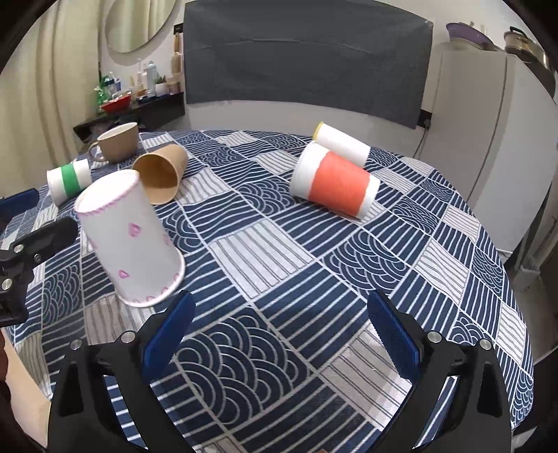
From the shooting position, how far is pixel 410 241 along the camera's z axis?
22.5cm

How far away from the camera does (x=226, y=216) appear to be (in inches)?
9.25

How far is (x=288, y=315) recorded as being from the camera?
0.511 feet

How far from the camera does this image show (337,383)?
0.378 ft

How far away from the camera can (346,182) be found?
0.216 m

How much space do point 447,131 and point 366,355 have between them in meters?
0.954

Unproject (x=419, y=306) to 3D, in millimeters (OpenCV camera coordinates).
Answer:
(131, 70, 160)

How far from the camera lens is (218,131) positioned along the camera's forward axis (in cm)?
47.1

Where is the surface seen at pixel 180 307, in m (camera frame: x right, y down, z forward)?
(-0.048, 0.037, 0.093)

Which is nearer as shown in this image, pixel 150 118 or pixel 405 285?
pixel 405 285

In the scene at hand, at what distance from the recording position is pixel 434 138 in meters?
0.724

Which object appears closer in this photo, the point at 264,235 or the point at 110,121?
the point at 264,235

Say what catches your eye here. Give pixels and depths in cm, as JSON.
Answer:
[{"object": "orange-banded cup", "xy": [337, 185], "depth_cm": 21.8}, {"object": "heart cup", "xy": [130, 236], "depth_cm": 11.6}]

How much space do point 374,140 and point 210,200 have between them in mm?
923

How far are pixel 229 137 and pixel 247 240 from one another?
311 mm

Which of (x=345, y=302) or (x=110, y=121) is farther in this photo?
(x=110, y=121)

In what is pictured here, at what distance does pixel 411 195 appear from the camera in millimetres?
310

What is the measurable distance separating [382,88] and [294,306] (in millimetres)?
992
